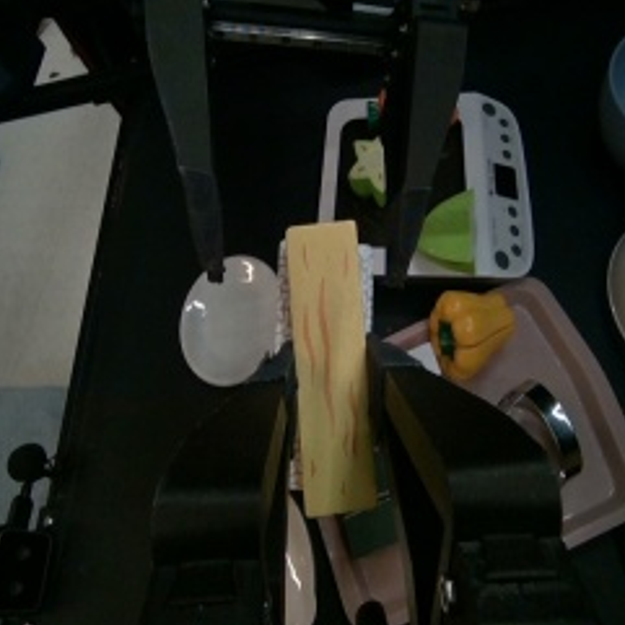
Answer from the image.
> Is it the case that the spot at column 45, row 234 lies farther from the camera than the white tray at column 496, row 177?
Yes.
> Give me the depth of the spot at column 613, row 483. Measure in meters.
0.282 m.
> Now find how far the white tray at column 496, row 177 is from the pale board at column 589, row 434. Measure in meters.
0.165 m.
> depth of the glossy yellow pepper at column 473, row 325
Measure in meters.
0.287 m.
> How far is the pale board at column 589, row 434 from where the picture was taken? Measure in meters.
0.295 m.
